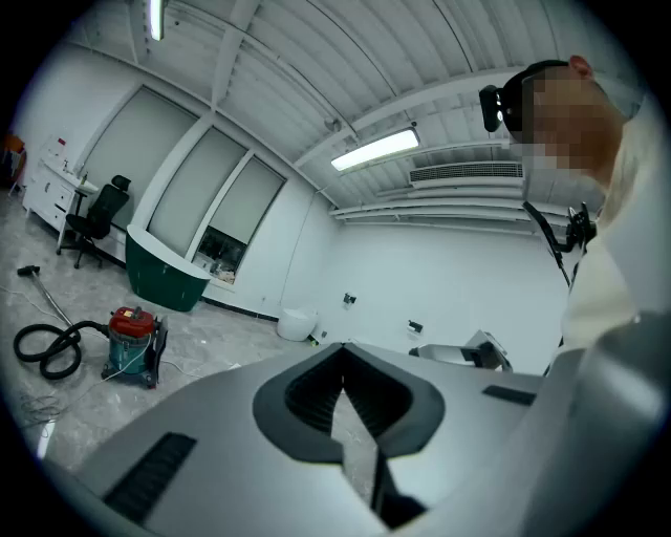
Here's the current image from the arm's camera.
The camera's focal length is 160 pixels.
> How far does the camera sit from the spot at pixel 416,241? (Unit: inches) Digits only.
89.9
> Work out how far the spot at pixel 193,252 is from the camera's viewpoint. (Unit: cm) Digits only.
190.3
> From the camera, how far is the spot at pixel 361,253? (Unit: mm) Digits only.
2889
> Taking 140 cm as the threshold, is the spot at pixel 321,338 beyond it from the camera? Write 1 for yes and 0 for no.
1
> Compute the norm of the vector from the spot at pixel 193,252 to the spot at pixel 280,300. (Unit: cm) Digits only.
173.2
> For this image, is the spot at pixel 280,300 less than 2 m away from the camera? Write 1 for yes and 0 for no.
0
